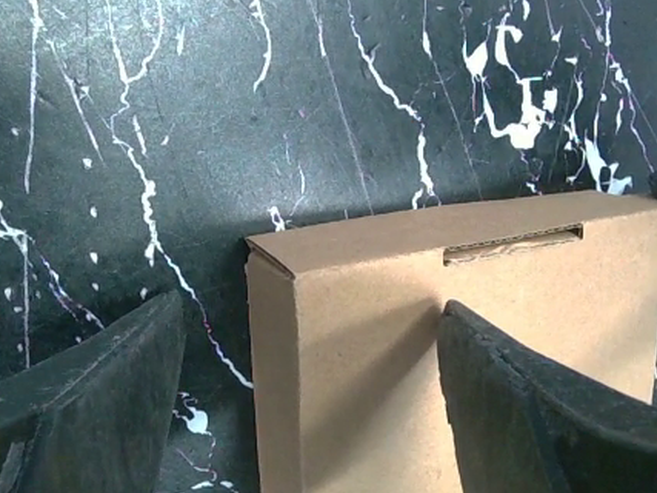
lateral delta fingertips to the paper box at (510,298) Around 0.053 meters to the right.
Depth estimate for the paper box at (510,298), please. Around 0.158 meters.
